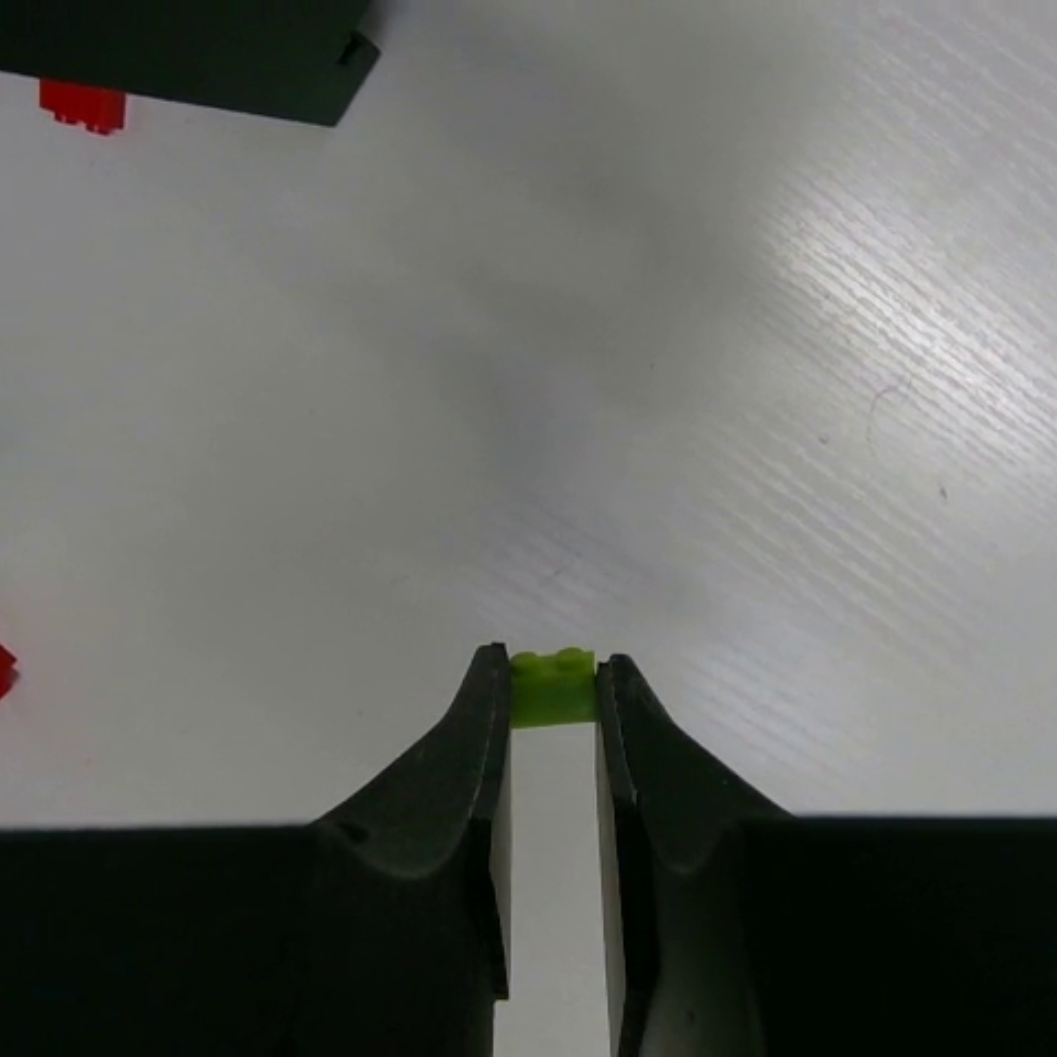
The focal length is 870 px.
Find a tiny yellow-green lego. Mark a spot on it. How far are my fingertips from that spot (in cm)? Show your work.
Where the fingertips would meet: at (559, 665), depth ≈ 14.9 cm
Tiny yellow-green lego: at (551, 688), depth ≈ 14.1 cm
Ahead = object depth - fingertip depth = 14.1 - 14.9 = -0.8 cm
Right of the fingertips ≈ -0.1 cm
Down from the fingertips ≈ 0.3 cm
Distance = √(ahead² + right² + down²) = √((-0.8)² + (-0.1)² + 0.3²) = 0.9 cm
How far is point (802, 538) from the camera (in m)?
0.214
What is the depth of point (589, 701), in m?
0.142
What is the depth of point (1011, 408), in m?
0.196
